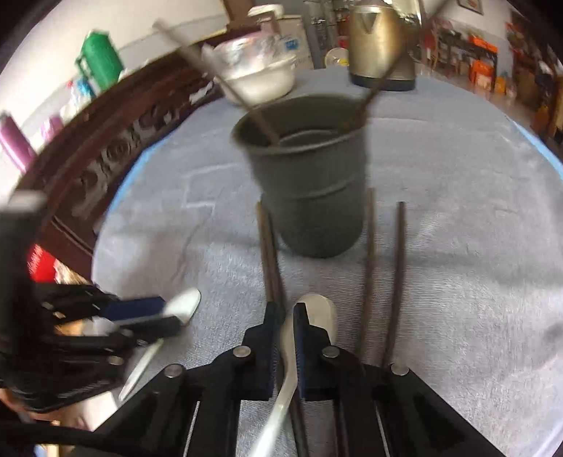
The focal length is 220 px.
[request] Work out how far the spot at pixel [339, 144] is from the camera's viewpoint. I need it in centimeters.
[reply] The estimated depth of the spot at pixel [339, 144] from the camera is 9.6 centimeters.
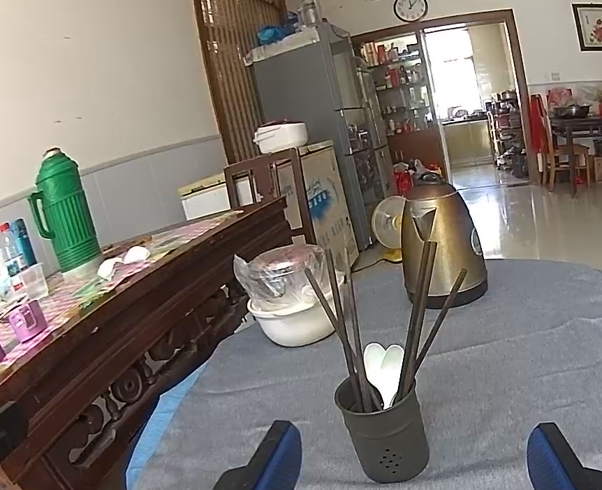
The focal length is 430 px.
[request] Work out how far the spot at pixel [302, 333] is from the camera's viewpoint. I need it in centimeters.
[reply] The estimated depth of the spot at pixel [302, 333] from the camera is 73.3 centimeters.
